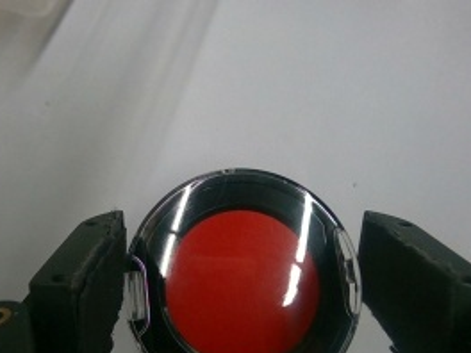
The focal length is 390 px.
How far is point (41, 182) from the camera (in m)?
0.145
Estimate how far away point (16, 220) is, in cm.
14.0
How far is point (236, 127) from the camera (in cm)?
16.0
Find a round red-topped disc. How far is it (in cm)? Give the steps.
Location: (236, 289)
Edges: (175, 255), (310, 323)
Apparent size = √((310 - 175)² + (323 - 255)²) = 151 px
True size ≈ 3.4 cm
Depth = focal length · true size / apparent size = 390 · 3.4 / 151 = 8.8 cm
